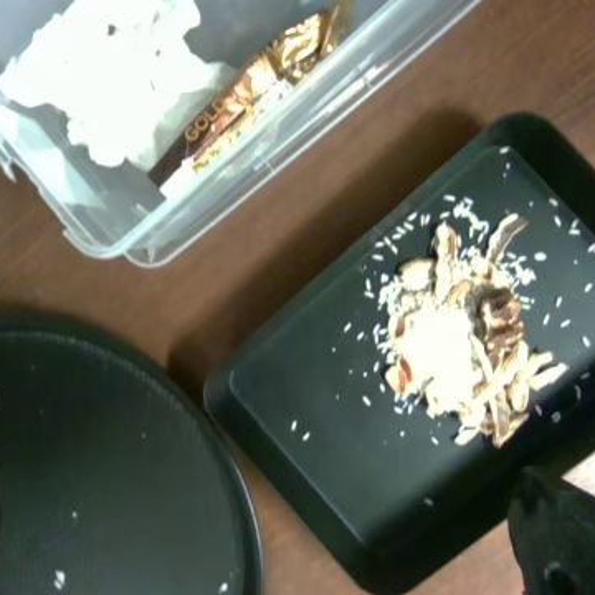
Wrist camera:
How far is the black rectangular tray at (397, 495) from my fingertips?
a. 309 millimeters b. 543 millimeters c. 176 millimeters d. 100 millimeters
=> a.
